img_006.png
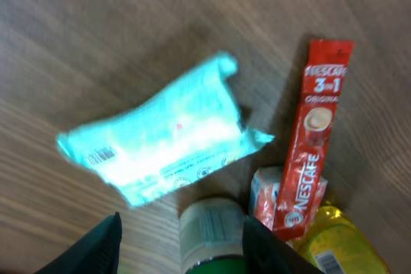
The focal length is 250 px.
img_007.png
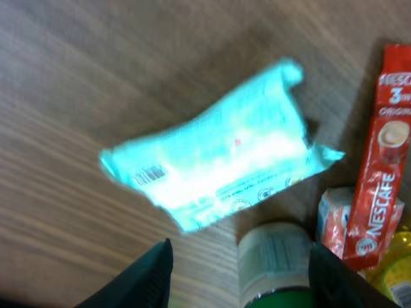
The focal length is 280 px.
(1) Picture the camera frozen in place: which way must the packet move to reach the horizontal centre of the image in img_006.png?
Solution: left
